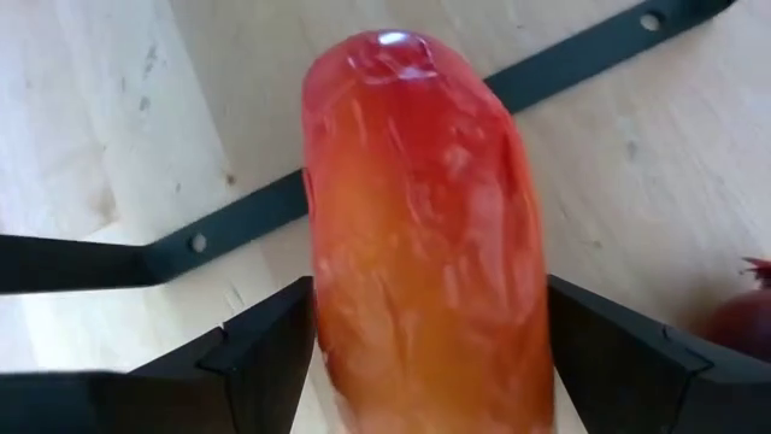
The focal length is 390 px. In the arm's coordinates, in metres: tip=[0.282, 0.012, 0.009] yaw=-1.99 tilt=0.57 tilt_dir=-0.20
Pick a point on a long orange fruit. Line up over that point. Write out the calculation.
Long orange fruit: at (429, 271)
Spot straight below the gripper: (424, 288)
Error right in the image ≈ 0.003 m
Error up in the image ≈ 0.003 m
Image right, in the arm's axes = (cos(yaw), sin(yaw)) = (cos(-1.99), sin(-1.99)) = (-0.407, -0.913)
Image up, in the arm's axes = (-sin(yaw), cos(yaw)) = (0.913, -0.407)
Move = error right × image right + error up × image up = 0.003 × (-0.407, -0.913) + 0.003 × (0.913, -0.407) = (0.002, -0.004) m
Goal = tip + move = (0.282, 0.012) + (0.002, -0.004) = (0.284, 0.008) m
Distance to move = √(0.002² + (-0.004)²) = 0.004 m
Lined up before moving (within 0.02 m)? 0.004 < 0.02, so yes
